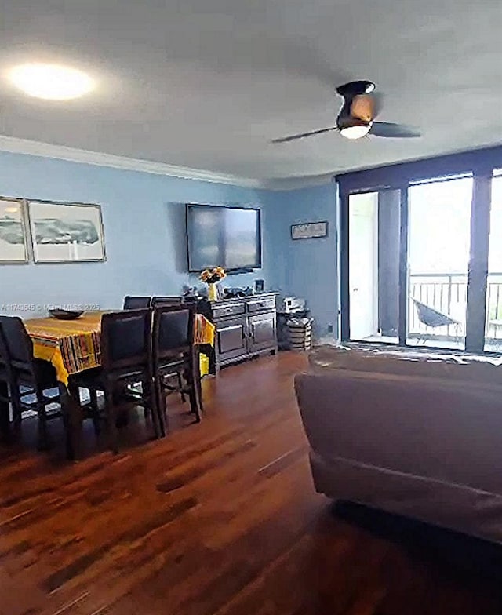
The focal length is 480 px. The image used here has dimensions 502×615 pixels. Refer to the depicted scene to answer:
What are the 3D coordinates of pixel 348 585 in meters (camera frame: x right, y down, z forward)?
(0.38, 1.07, 1.85)

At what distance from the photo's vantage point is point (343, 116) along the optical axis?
119 inches

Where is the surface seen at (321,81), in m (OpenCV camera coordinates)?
(0.42, -1.35, 2.87)

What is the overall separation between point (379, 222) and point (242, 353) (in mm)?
2991

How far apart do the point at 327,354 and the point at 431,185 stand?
173 inches

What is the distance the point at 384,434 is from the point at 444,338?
4841mm

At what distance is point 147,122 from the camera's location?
11.9ft

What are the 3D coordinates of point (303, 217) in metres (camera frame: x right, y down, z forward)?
(0.73, -1.26, 6.76)

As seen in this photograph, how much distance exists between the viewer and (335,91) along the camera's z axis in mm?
3057

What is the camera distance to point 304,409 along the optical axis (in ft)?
7.77

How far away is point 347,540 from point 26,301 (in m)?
3.29

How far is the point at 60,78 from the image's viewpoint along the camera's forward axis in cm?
269

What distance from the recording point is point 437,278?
657 centimetres

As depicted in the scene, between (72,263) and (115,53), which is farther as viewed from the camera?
(72,263)

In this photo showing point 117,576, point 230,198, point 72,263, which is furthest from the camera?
point 230,198

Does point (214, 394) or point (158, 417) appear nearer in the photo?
point (158, 417)

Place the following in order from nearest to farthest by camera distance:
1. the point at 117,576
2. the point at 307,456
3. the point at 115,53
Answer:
the point at 117,576 → the point at 115,53 → the point at 307,456

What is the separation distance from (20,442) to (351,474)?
97.5 inches

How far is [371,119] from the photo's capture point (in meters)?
3.08

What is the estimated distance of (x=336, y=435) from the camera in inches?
90.0

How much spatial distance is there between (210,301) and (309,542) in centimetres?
346

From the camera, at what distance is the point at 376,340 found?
676 cm

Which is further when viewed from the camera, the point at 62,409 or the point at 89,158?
the point at 89,158
